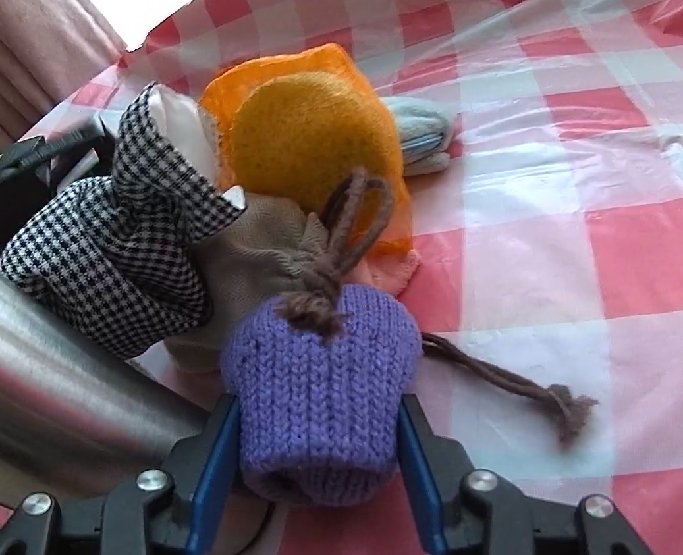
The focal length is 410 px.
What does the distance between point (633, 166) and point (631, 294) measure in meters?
0.07

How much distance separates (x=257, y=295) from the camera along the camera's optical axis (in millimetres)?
156

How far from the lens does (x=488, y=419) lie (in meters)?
0.12

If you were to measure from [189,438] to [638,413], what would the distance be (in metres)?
0.13

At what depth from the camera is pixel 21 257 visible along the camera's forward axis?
104 mm

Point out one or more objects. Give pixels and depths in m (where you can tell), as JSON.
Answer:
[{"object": "brown yarn drawstring", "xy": [511, 385], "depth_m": 0.124}, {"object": "mesh bag", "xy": [313, 69]}, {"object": "cloth drawstring bag", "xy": [116, 260], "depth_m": 0.118}, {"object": "small knitted pouch", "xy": [320, 392], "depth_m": 0.105}]

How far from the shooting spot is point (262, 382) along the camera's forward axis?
10.8 centimetres

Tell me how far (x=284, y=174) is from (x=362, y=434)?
4.13 inches

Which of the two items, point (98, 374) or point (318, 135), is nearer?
point (98, 374)

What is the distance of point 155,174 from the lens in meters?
0.11

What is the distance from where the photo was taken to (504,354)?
135 millimetres

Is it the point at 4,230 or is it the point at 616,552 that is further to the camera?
the point at 4,230

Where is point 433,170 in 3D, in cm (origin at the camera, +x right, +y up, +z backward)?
(5.0, 5.8, -21.1)

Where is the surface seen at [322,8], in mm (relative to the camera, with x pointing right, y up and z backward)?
(-17, 306, -386)

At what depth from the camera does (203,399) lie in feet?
0.62

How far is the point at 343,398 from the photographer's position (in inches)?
4.13

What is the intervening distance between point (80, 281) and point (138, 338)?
0.119ft

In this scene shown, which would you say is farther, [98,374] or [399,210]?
[399,210]
